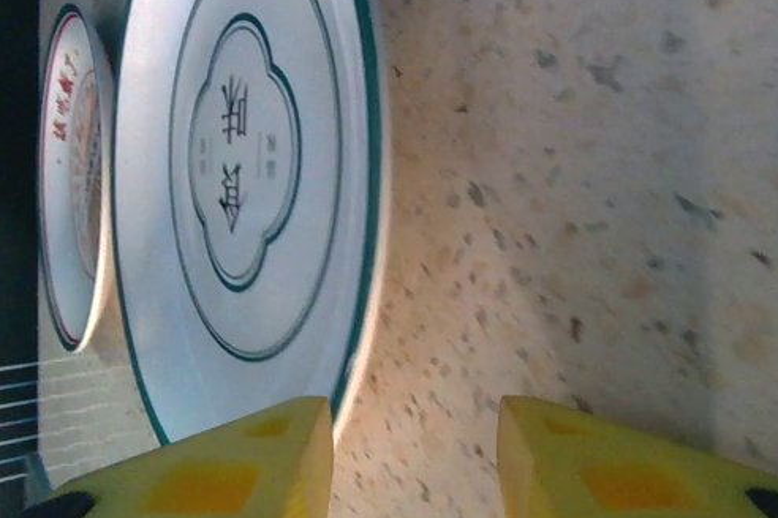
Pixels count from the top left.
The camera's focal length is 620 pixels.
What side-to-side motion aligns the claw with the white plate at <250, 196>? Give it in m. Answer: Left: 0.045 m
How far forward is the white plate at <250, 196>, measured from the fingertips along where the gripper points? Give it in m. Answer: Roughly 0.086 m
